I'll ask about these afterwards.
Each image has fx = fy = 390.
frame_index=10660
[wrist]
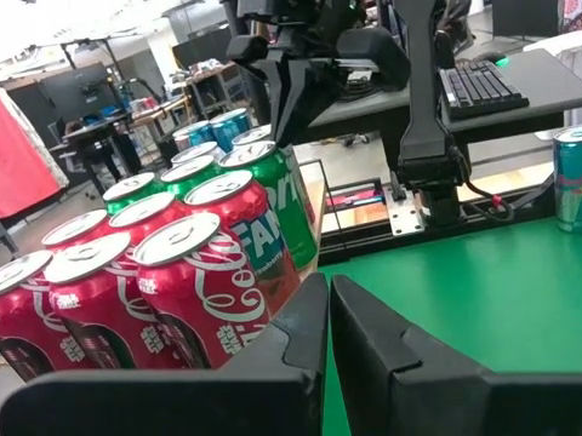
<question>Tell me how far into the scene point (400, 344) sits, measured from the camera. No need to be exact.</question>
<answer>66 millimetres</answer>
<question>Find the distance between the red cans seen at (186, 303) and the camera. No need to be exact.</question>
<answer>210 millimetres</answer>
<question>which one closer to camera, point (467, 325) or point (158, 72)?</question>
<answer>point (467, 325)</answer>
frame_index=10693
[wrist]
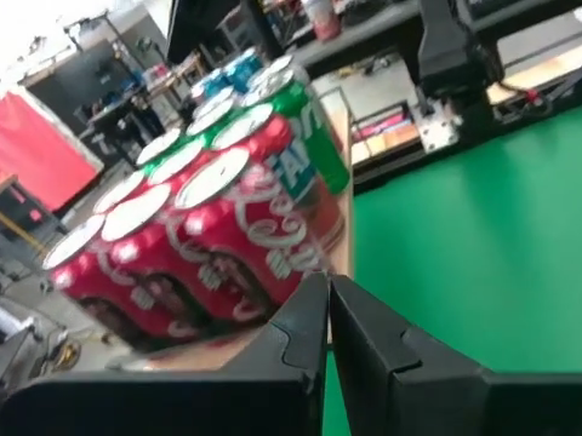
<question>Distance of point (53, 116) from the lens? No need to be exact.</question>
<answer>4833 millimetres</answer>
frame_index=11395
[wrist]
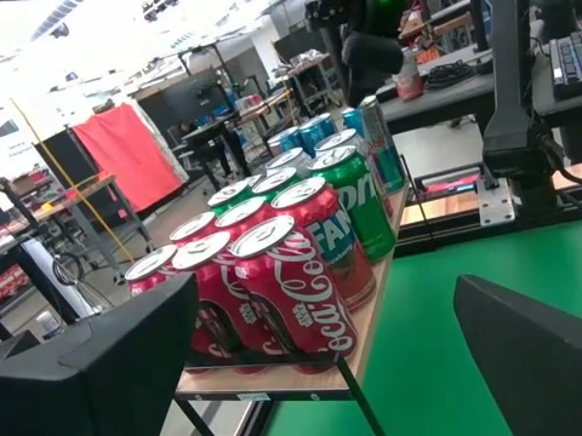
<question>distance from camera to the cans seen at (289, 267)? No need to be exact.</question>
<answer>278 millimetres</answer>
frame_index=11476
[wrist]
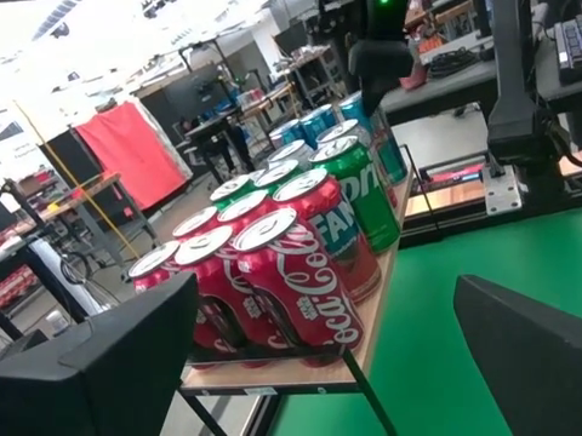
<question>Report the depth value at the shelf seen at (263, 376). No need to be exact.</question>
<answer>338 millimetres</answer>
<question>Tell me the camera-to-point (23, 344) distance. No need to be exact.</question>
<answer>2103 millimetres</answer>
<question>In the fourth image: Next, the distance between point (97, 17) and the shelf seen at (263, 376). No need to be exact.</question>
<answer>5934 millimetres</answer>
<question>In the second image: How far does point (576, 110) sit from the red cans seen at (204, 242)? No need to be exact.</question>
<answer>558 millimetres</answer>
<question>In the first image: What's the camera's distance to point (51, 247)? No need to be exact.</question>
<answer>299 millimetres</answer>
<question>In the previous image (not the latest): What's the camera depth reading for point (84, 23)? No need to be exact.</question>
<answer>4982 millimetres</answer>
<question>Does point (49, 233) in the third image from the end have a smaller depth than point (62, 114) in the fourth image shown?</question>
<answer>yep</answer>
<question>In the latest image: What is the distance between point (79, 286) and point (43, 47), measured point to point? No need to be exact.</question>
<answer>3357 millimetres</answer>
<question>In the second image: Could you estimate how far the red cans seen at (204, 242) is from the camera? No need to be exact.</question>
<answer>235 millimetres</answer>
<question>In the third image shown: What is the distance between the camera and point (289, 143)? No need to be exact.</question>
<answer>578 millimetres</answer>
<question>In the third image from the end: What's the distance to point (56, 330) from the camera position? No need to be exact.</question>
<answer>2933 millimetres</answer>
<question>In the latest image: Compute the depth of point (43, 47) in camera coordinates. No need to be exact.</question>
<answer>4824 millimetres</answer>
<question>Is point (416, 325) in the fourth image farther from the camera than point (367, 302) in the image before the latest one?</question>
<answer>yep</answer>
